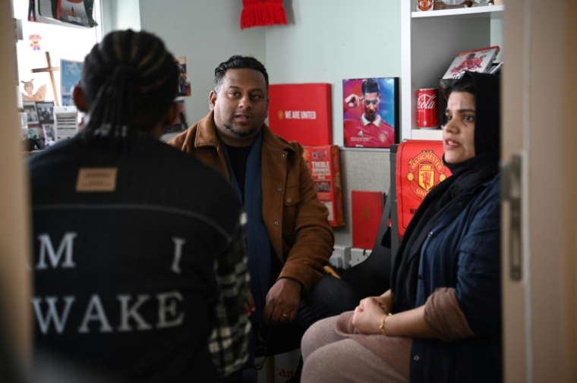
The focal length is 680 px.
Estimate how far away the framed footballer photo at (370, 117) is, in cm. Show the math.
Edge pixels: (370, 78), (370, 147)
Real size ≈ 33.5 cm
Size in the image = 147 − 78 = 69 px
Depth = focal length × real size / size in the image = 680 × 33.5 / 69 = 330.1 cm
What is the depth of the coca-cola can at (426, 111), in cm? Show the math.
Edge pixels: (428, 88), (427, 128)
Real size ≈ 14.9 cm
Size in the image = √((428 − 427)² + (128 − 88)²) = 40 px
Depth = focal length × real size / size in the image = 680 × 14.9 / 40 = 253.3 cm
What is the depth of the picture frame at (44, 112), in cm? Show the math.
Edge pixels: (44, 101), (44, 124)
Real size ≈ 9.6 cm
Size in the image = 124 − 101 = 23 px
Depth = focal length × real size / size in the image = 680 × 9.6 / 23 = 283.8 cm
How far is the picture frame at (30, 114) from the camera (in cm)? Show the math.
Edge pixels: (28, 102), (33, 124)
Real size ≈ 9.4 cm
Size in the image = √((33 − 28)² + (124 − 102)²) = 23 px
Depth = focal length × real size / size in the image = 680 × 9.4 / 23 = 277.9 cm
